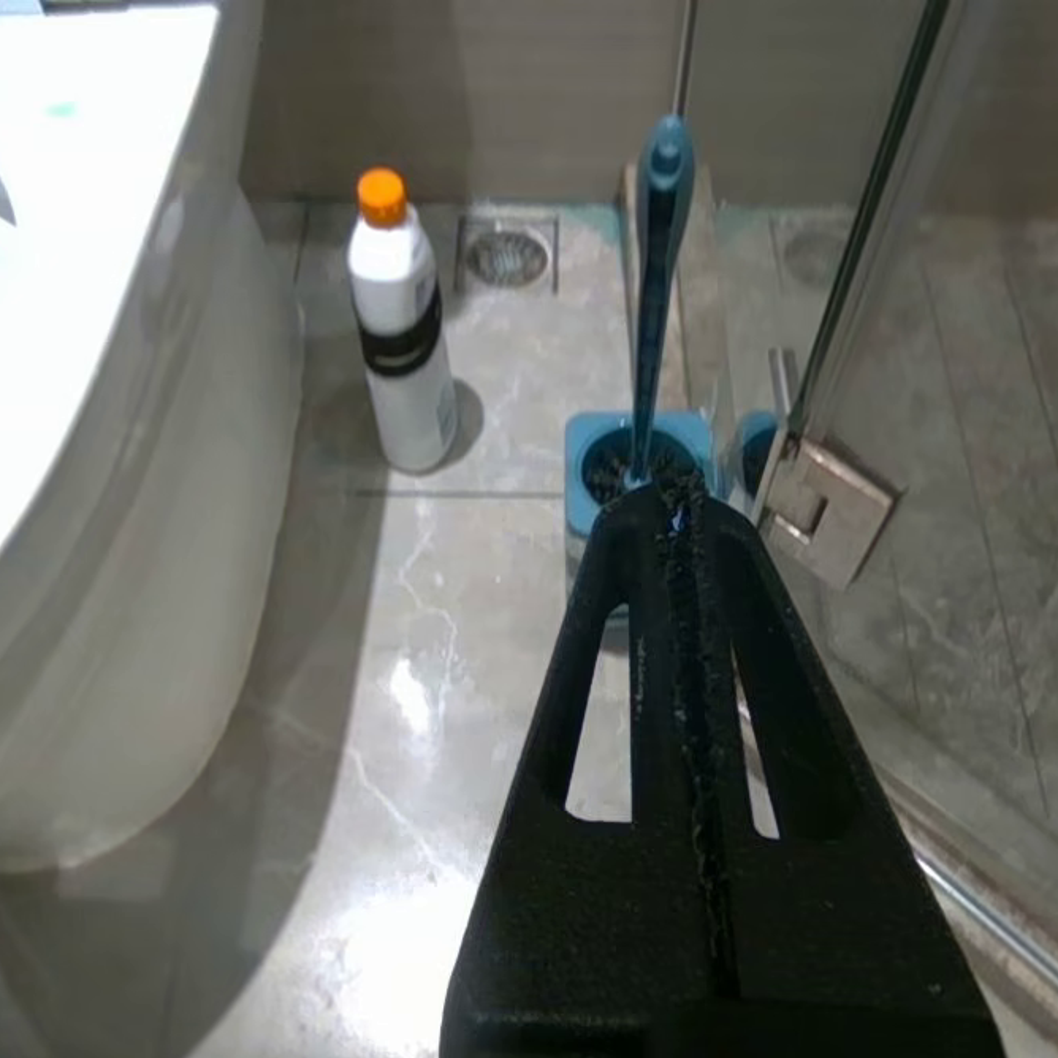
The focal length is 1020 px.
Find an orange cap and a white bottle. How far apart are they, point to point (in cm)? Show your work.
Orange cap: pixel (379, 200), depth ≈ 64.1 cm
White bottle: pixel (393, 271), depth ≈ 66.3 cm
Difference in the image plane ≈ 3.9 cm
Depth difference = 66.3 - 64.1 = 2.2 cm
Distance = √(difference in the image plane² + depth difference²) = √(3.9² + 2.2²) = 4.5 cm
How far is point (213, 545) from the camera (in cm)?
68.6
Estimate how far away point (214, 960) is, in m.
0.661
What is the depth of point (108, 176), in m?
0.459
